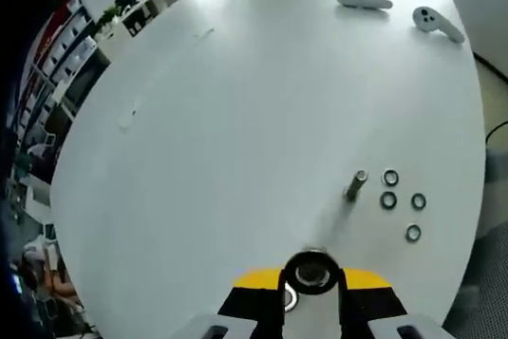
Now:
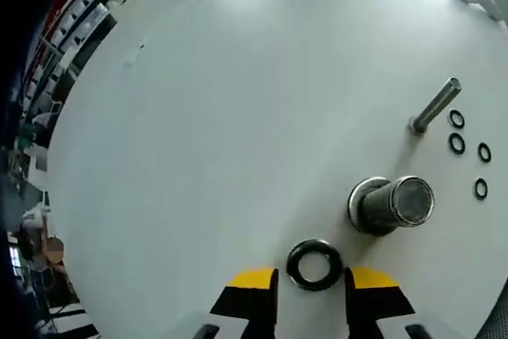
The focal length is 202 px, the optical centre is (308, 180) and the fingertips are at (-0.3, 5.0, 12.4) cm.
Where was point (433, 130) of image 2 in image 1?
[366, 194]
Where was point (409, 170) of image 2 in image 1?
[344, 232]
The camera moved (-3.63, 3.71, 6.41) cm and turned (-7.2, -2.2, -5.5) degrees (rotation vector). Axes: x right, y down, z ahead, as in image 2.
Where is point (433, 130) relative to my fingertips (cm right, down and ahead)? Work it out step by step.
In image 1: (366, 194)
Lens distortion: too large to triangulate
Depth by eye: about 14.3 cm
Right of the camera: about 10.5 cm
Down from the camera: about -4.2 cm
Offset = (right, down, depth) - fingertips = (10.5, -4.2, 14.3) - (-0.3, 5.0, 12.4) = (10.8, -9.2, 1.9) cm
Between the fingers? no
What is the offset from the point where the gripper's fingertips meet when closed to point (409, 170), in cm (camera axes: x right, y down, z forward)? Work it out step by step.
In image 1: (344, 232)
Lens distortion: too large to triangulate
Depth by eye: about 13.9 cm
Right of the camera: about 7.6 cm
Down from the camera: about -0.7 cm
Offset = (right, down, depth) - fingertips = (7.6, -0.7, 13.9) - (-0.3, 5.0, 12.4) = (7.9, -5.7, 1.5) cm
Between the fingers? no
